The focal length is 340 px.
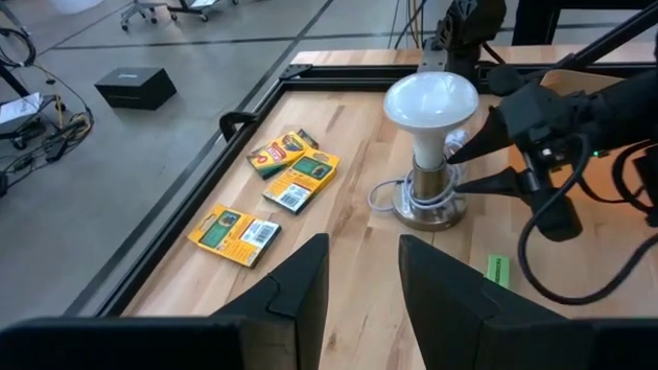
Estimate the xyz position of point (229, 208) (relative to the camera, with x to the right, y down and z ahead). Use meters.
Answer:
(-0.155, 0.037, 0.526)

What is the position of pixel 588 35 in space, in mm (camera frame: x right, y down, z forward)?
(1698, -980, 2179)

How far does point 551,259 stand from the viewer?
0.37m

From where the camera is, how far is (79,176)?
222.6 centimetres

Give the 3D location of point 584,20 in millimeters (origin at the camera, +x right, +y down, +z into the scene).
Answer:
(1771, -1141, 2312)

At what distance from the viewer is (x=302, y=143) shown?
1.922 feet

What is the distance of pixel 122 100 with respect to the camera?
106.14 inches

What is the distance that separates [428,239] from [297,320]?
0.38 meters

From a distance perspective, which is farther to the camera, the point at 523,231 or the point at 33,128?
the point at 33,128

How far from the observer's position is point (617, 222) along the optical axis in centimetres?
38.4

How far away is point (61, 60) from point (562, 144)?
4.96m

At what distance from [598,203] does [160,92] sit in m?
2.89

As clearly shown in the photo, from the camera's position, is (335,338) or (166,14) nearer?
(335,338)

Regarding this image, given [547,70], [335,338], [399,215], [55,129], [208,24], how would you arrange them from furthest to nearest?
[208,24] > [55,129] > [547,70] > [399,215] > [335,338]

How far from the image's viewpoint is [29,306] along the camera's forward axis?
1.56 meters

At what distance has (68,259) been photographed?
5.646 feet

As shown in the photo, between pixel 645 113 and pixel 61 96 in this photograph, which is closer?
pixel 645 113

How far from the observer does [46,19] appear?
16.656 ft

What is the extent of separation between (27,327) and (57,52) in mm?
5321

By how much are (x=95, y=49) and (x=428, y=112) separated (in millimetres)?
4759

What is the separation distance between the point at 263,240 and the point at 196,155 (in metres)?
1.85

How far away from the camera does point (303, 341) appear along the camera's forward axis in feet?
0.22

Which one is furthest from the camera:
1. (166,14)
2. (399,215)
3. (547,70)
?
(166,14)
